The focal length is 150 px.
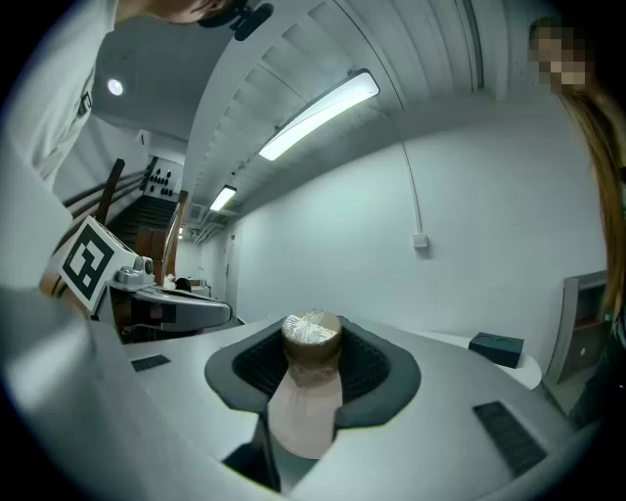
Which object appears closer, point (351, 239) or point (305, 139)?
point (351, 239)

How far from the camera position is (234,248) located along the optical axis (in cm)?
352.2

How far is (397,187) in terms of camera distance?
39.33 inches

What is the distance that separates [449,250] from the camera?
2.388 ft

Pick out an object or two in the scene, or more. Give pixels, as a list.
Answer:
- foil cap [311,332]
- bottle [305,412]

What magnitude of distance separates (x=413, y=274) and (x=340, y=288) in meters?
0.60

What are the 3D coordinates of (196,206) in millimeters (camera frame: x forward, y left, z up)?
(3308, 3187, 1118)

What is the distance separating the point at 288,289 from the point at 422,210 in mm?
1585

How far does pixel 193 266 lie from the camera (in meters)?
5.43

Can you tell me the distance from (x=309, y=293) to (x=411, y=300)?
0.96m

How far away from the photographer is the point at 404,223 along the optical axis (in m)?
0.95

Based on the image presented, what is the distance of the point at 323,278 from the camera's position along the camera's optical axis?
55.42 inches

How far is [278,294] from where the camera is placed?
190.7cm

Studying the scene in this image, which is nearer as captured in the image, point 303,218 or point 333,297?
point 333,297

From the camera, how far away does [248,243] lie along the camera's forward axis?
9.235 feet

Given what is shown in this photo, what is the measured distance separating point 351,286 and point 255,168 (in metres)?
2.30

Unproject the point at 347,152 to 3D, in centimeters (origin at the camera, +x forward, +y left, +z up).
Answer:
(137.4, -35.3, 100.8)

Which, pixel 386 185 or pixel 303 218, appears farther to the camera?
pixel 303 218
